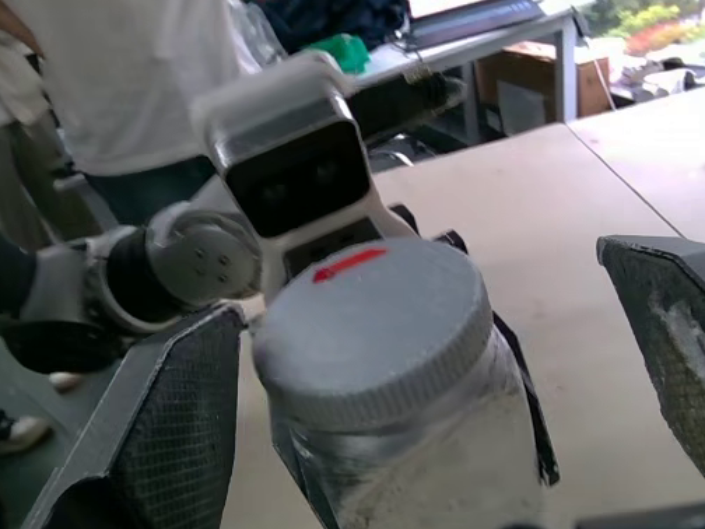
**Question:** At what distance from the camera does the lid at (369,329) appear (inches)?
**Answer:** About 3.7 inches

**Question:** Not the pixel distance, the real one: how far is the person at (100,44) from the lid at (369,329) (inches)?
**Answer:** About 39.8 inches

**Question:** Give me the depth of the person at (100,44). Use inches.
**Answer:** About 36.6 inches

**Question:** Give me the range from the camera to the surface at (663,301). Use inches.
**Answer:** About 3.1 inches

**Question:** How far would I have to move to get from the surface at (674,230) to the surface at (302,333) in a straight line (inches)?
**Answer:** About 16.8 inches

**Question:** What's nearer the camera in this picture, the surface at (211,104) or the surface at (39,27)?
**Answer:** The surface at (211,104)

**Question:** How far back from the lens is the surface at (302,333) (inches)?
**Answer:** About 3.9 inches

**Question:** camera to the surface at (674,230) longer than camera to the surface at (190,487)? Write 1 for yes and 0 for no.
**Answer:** 1

